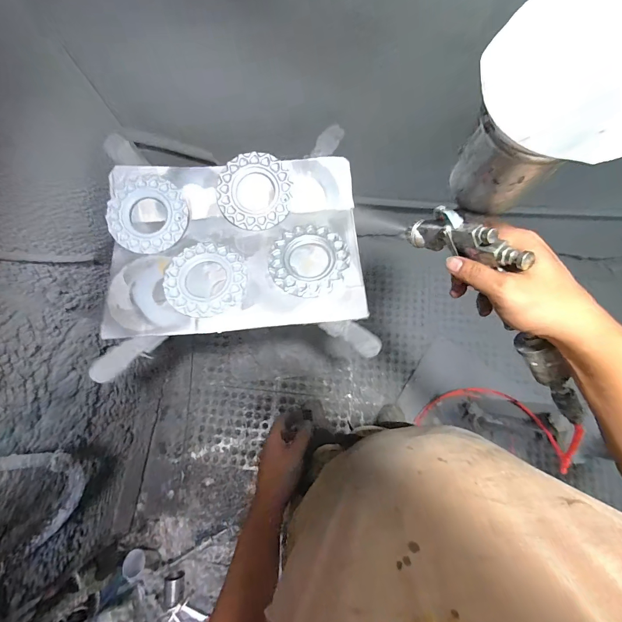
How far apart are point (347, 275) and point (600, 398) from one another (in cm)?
43.1

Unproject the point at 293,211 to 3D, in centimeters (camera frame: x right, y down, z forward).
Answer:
(-3.7, -21.5, 70.6)

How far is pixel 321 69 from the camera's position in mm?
838

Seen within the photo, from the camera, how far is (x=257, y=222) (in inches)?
27.67

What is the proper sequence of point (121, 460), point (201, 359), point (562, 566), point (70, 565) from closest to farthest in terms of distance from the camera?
point (562, 566) → point (70, 565) → point (121, 460) → point (201, 359)

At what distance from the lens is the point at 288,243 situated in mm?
682

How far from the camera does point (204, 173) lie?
0.722 m

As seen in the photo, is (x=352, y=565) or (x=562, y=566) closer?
(x=562, y=566)

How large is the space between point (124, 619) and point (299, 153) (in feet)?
5.266

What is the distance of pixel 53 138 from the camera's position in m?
0.709

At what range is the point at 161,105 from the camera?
2.879ft

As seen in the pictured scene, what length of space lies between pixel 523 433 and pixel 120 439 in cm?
124.3

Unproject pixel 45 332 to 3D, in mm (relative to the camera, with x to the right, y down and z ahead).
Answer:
(-558, 45, 687)

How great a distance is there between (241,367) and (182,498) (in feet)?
1.711

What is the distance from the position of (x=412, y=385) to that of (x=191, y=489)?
3.116ft

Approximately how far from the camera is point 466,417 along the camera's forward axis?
1230mm

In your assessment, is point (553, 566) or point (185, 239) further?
point (185, 239)

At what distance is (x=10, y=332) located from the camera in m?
0.608

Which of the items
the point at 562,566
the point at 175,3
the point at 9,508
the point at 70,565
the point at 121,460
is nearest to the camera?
the point at 562,566

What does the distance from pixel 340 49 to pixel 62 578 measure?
1492 millimetres

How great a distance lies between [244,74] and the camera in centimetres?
86.1

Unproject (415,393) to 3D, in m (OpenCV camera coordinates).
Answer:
(0.429, 0.338, 1.345)

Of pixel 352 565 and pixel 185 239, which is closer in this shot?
pixel 352 565
